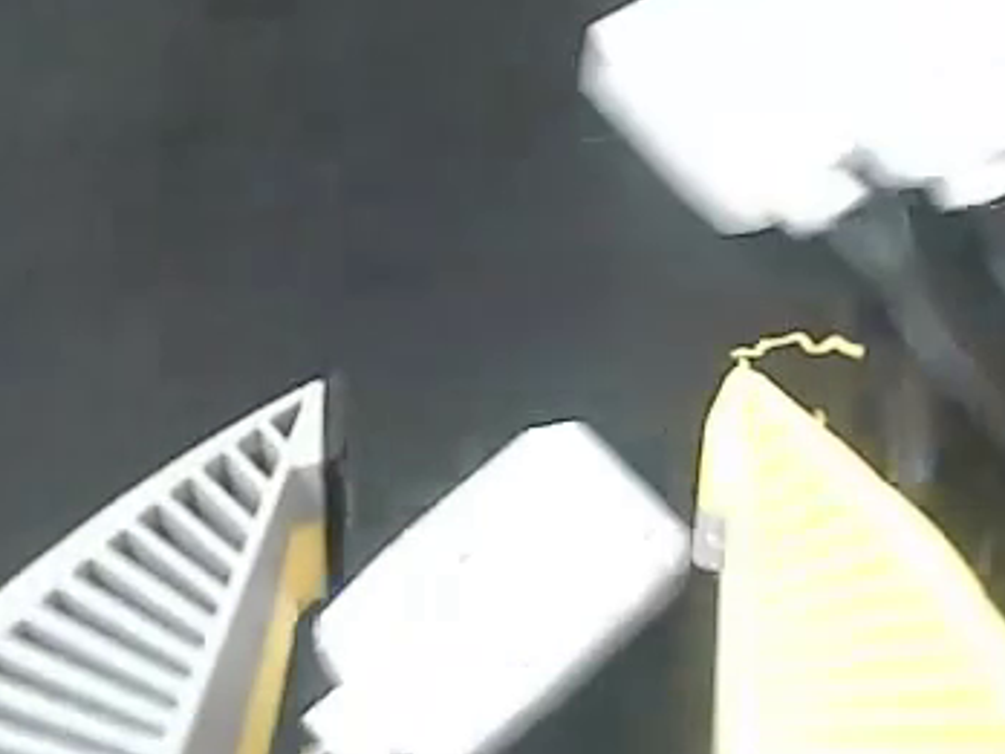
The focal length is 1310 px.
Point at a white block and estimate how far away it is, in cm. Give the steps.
Pixel: (477, 608)
Opposite edges: (406, 533), (558, 699)
Size in pixels = sqrt((558 - 406)^2 + (699 - 533)^2) = 225 px
Physical size: about 3.2 cm
Depth = focal length * physical size / size in pixels = 1310 * 3.2 / 225 = 18.6 cm
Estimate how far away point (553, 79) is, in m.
0.271
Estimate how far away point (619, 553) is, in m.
0.196
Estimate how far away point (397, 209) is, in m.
0.253
